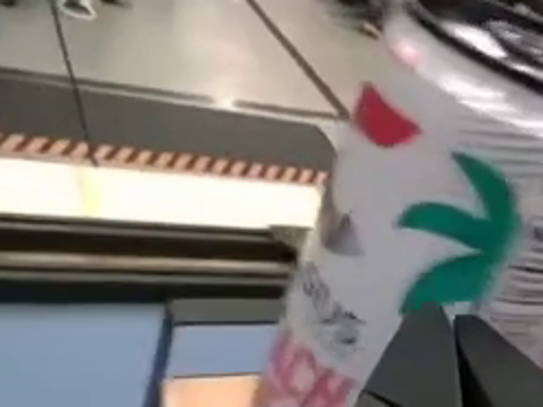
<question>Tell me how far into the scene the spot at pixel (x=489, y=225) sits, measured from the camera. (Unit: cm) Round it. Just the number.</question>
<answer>11</answer>
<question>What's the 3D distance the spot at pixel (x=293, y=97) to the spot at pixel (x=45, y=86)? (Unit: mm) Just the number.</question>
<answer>982</answer>
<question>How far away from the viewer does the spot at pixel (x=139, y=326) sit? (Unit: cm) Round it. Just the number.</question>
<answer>49</answer>
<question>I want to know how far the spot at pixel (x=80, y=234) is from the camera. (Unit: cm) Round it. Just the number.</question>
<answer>52</answer>
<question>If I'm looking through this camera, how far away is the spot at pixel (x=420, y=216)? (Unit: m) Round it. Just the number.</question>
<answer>0.12</answer>
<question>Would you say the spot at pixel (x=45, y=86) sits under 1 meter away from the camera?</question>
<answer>Nope.</answer>
